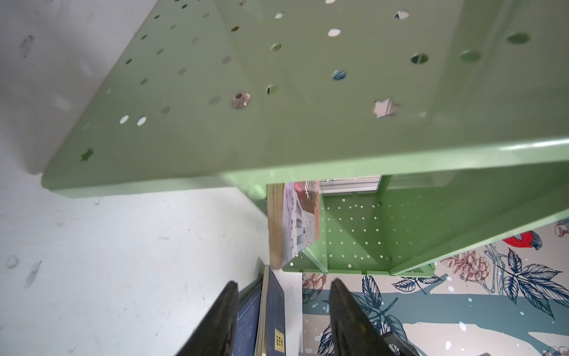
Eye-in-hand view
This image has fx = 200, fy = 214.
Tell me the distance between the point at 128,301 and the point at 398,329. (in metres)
Approx. 0.883 m.
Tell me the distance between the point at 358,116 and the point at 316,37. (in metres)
Approx. 0.054 m.
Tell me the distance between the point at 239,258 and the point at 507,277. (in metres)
Approx. 0.937 m.
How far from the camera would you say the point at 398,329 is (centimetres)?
Approx. 71.5 cm.
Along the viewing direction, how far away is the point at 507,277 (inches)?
Approx. 26.9 in.
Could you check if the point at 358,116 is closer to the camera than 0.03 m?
No.
